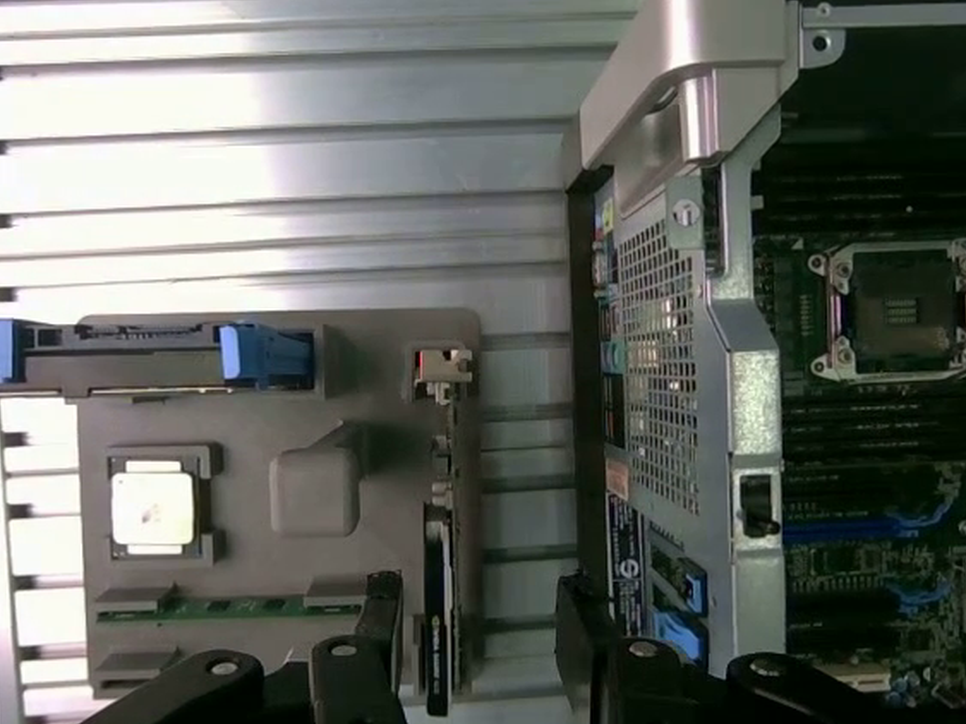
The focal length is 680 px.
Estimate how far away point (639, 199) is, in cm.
29.2
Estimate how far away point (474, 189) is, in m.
0.374
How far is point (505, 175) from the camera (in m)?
0.374
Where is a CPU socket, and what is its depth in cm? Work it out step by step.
Pixel: (901, 297)
Endpoints: (896, 242), (899, 379)
Size in pixels = √((899 − 896)² + (379 − 242)²) = 137 px
Actual size ≈ 7.4 cm
Distance from the camera = focal length × actual size ÷ size in pixels = 680 × 7.4 ÷ 137 = 36.7 cm
